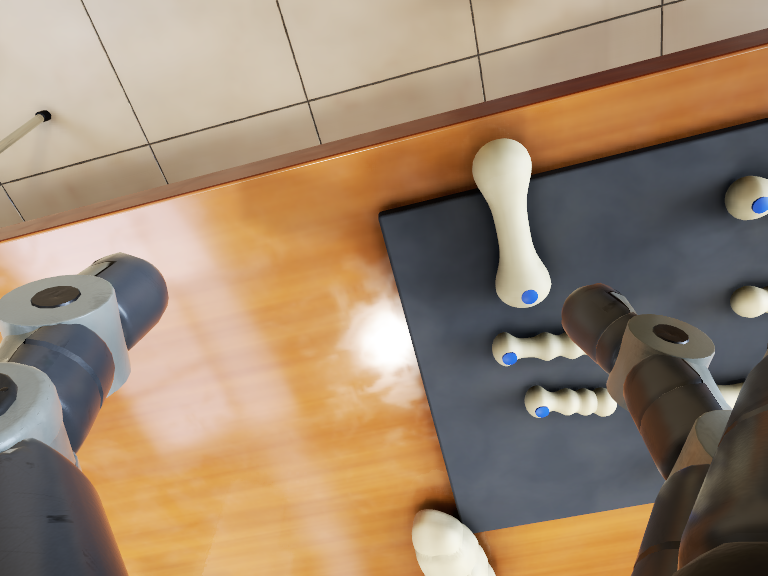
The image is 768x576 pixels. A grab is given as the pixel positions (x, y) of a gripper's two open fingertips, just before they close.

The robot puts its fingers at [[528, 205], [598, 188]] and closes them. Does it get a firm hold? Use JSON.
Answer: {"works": false, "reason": "finger_hits_object"}

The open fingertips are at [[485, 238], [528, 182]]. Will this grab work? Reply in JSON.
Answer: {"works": false, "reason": "finger_hits_object"}

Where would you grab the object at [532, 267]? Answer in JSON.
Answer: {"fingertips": [[470, 230], [547, 210]]}

